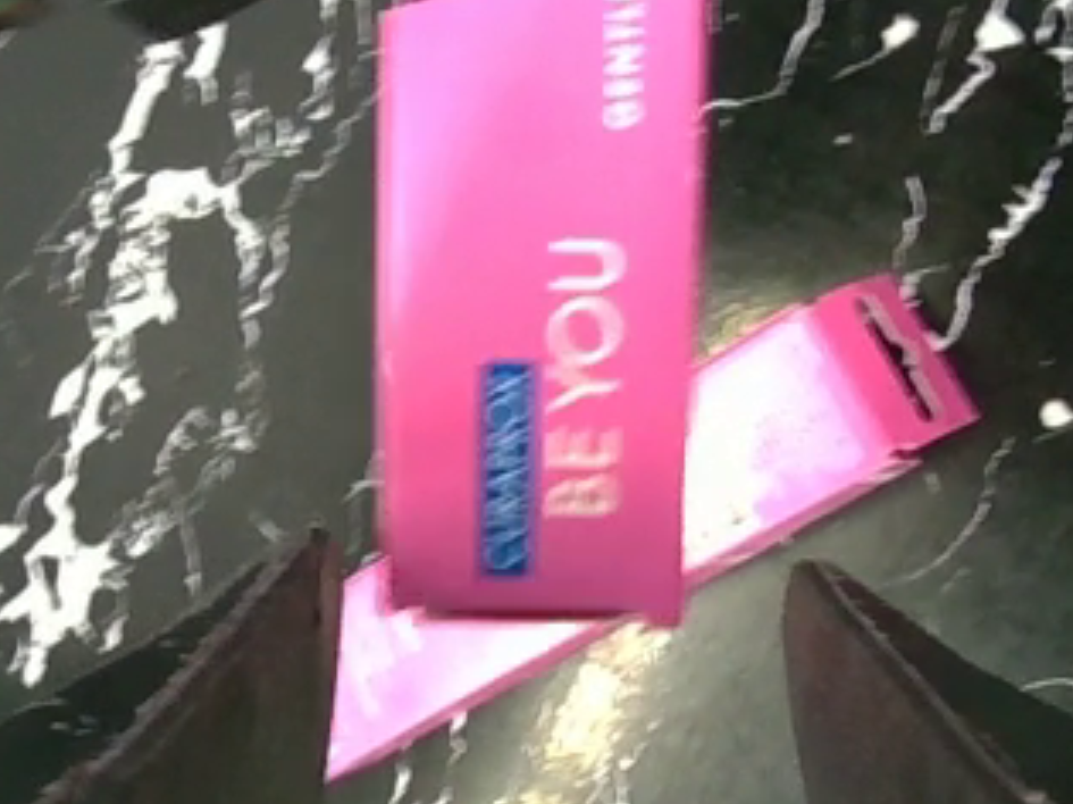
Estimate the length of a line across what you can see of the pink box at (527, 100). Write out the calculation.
Actual size ≈ 3.2 cm
Endpoints: (383, 95), (700, 107)
Size in pixels = √((700 - 383)² + (107 - 95)²) = 317 px
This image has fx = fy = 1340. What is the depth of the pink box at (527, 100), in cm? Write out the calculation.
Distance from the camera = focal length × actual size / size in pixels = 1340 × 3.2 / 317 = 13.5 cm
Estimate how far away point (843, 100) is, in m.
0.299
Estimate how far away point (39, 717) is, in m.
0.099
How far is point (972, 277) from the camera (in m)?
0.288
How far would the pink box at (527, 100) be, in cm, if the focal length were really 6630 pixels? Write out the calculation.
Distance from the camera = focal length × actual size / size in pixels = 6630 × 3.2 / 317 = 66.9 cm
